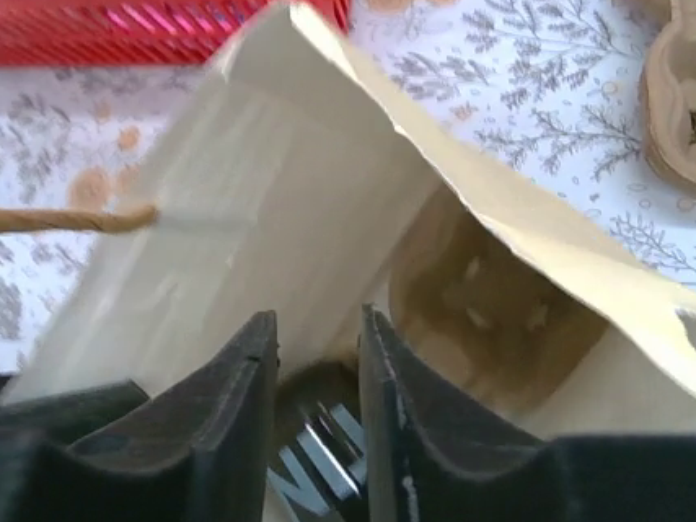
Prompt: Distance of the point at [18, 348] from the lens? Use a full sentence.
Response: The camera sees the point at [18, 348] at a depth of 50.3 cm.

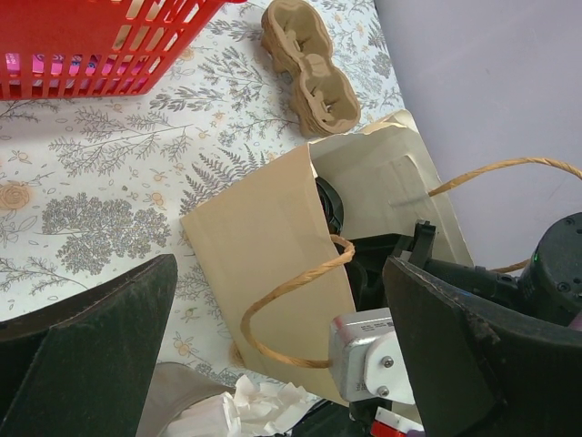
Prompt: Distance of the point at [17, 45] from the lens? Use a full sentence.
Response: The camera sees the point at [17, 45] at a depth of 27.7 cm.

